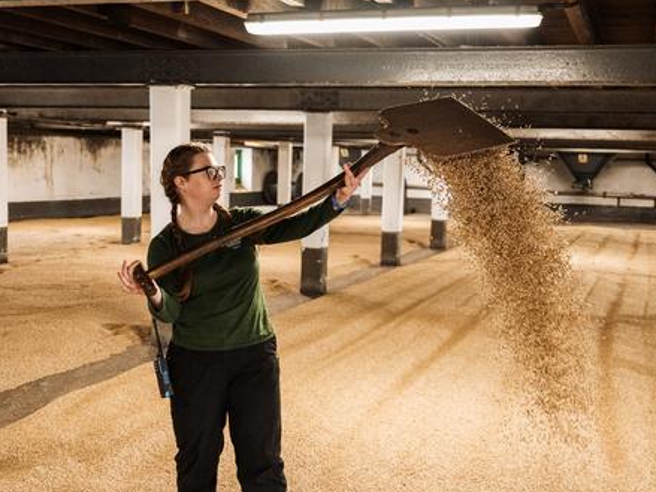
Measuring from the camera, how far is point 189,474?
94.4 inches

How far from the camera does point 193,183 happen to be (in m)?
2.42

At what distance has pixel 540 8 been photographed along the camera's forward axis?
13.6ft

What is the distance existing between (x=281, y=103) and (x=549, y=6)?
16.6 ft

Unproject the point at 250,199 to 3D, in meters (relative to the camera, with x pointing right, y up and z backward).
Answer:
(-3.09, 1.85, -27.36)

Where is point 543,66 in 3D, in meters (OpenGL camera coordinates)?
(1.75, 1.46, -5.44)

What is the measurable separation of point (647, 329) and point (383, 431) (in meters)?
4.57

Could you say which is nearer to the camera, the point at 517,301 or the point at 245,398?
the point at 245,398

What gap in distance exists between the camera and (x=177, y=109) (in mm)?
6439

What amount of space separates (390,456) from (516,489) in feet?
2.42

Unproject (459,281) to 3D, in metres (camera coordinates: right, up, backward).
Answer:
(2.11, -0.57, -10.79)

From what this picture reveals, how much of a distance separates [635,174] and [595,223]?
3.14m

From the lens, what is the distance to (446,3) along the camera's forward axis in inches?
178

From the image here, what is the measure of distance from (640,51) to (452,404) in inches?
121

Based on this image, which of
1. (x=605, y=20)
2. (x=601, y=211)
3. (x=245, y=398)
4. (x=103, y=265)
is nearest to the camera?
(x=245, y=398)

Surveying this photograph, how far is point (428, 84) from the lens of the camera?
227 inches

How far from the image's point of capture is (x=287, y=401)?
487cm

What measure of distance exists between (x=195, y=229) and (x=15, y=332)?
4.72m

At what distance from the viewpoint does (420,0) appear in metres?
4.57

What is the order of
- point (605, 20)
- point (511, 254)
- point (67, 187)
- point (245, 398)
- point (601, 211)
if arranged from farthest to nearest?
point (601, 211), point (67, 187), point (605, 20), point (511, 254), point (245, 398)

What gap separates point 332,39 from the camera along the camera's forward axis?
19.4 feet

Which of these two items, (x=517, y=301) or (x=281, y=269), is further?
(x=281, y=269)

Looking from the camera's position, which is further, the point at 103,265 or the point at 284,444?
the point at 103,265
